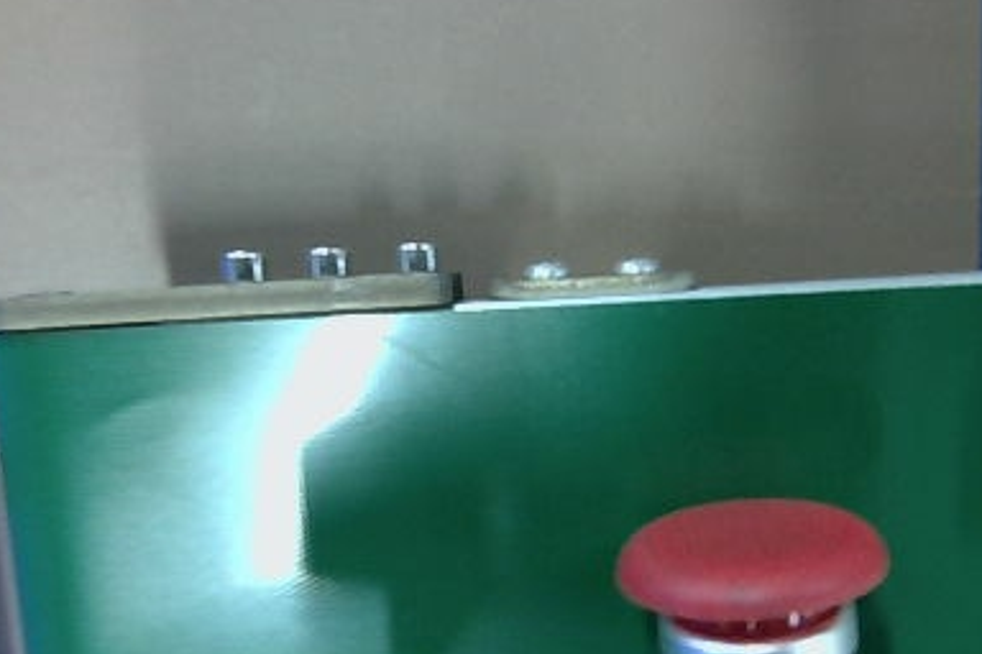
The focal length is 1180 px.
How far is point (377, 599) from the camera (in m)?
0.198
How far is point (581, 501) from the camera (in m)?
0.195
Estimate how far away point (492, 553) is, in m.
0.197
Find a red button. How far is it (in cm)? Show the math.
Pixel: (758, 558)
Opposite edges: (616, 567), (887, 555)
Apparent size = √((887 − 616)² + (567 − 555)²) = 271 px
Real size ≈ 4.4 cm
Distance = focal length × real size / apparent size = 1180 × 4.4 / 271 = 19.2 cm
